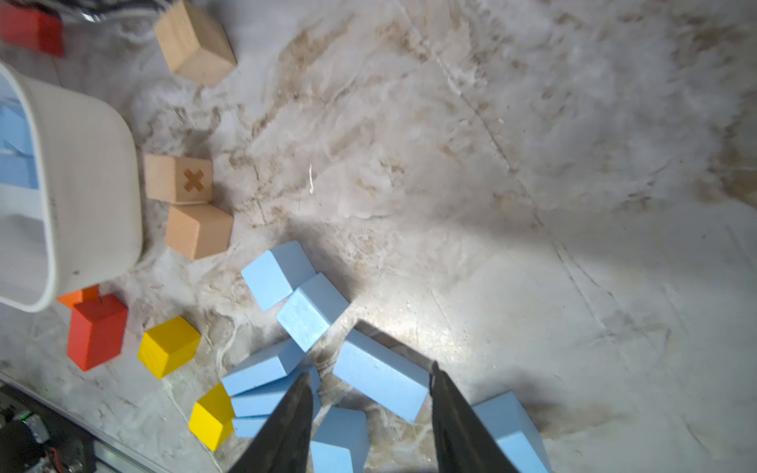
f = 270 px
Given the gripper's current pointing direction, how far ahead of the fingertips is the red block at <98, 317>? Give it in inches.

About 4.9 in.

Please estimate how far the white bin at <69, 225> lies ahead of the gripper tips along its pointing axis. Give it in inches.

About 4.0 in.

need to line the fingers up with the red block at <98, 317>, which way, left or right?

Left.

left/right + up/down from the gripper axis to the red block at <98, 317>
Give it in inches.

10.2 in left; 3.5 in down.

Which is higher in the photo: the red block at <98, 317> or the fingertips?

The red block at <98, 317>.

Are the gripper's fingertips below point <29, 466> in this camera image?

No.

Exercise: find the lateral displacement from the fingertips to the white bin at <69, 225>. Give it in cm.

20.9 cm left.

